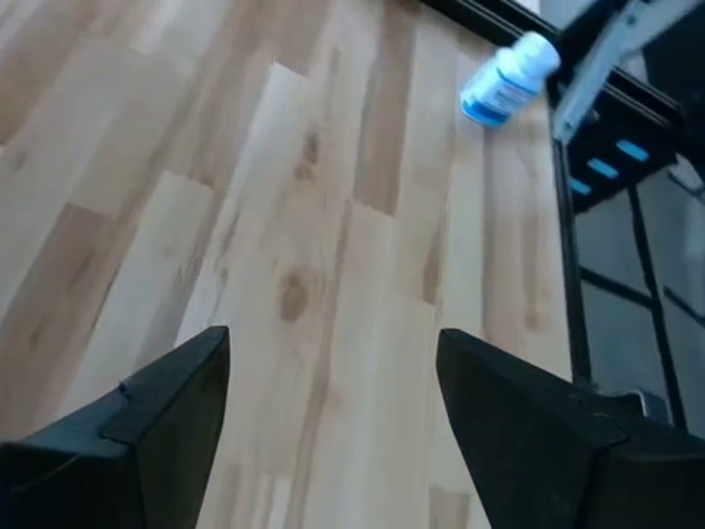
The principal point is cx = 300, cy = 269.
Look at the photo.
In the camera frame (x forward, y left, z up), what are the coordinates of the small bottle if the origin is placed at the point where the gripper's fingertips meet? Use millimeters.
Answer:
(326, -181, 190)
